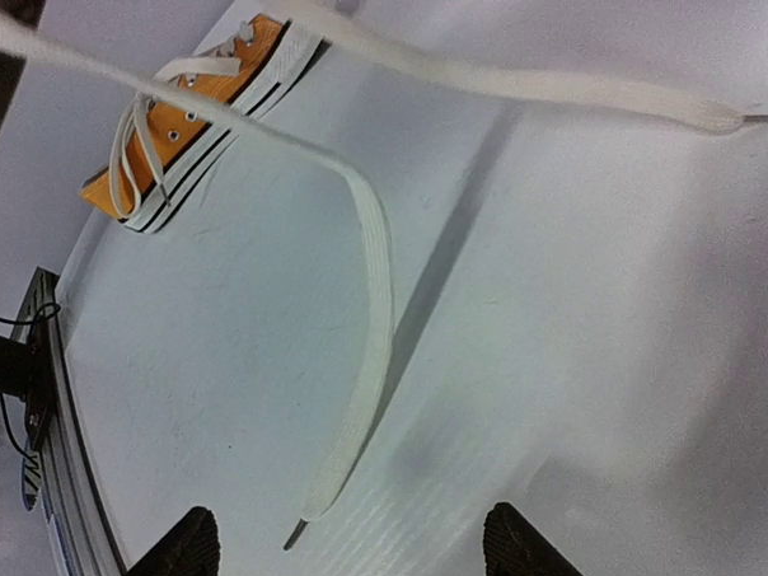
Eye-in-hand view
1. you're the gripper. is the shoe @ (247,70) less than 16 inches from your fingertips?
Yes
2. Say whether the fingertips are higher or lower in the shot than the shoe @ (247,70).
Lower
